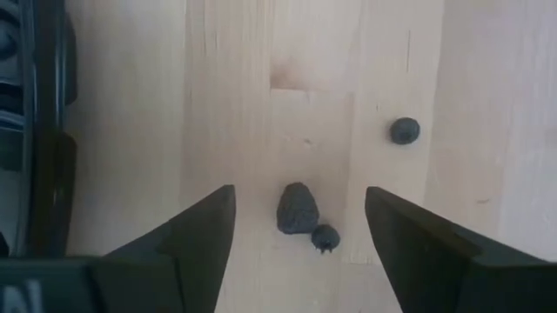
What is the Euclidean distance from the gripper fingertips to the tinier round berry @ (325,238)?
I estimate 0.05 meters.
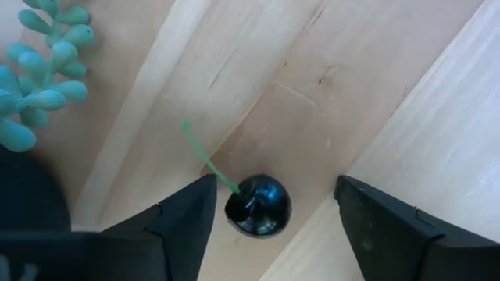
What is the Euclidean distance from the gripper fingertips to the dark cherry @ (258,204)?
I estimate 0.02 meters.
